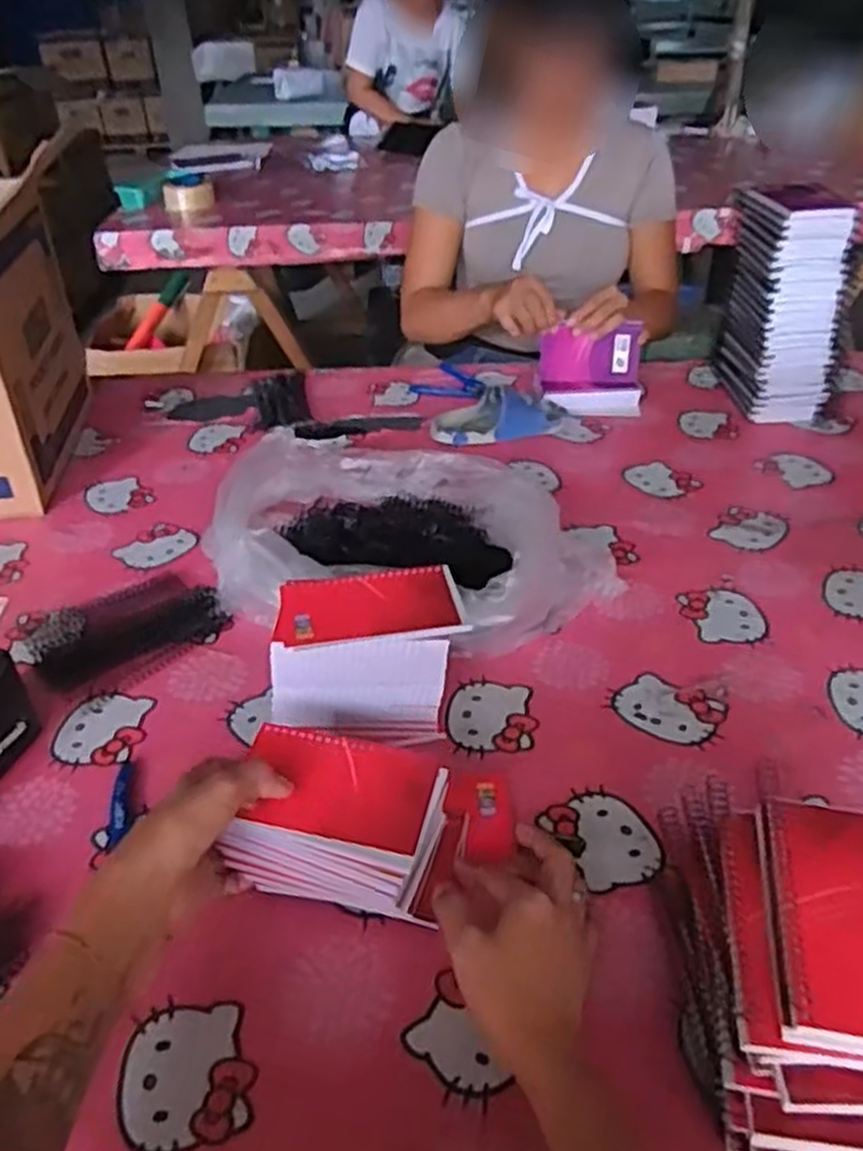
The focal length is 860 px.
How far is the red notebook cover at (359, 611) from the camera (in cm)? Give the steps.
Edges: (277, 614), (461, 599)
Actual size ≈ 14.0 cm
Apparent size = √((461 - 277)² + (614 - 599)²) = 185 px
Distance from the camera = focal length × actual size / apparent size = 860 × 14.0 / 185 = 65.1 cm
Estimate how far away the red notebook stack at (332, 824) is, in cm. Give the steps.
Edges: (231, 823), (428, 863)
Actual size ≈ 13.5 cm
Apparent size = √((428 - 231)² + (863 - 823)²) = 201 px
Distance from the camera = focal length × actual size / apparent size = 860 × 13.5 / 201 = 57.8 cm
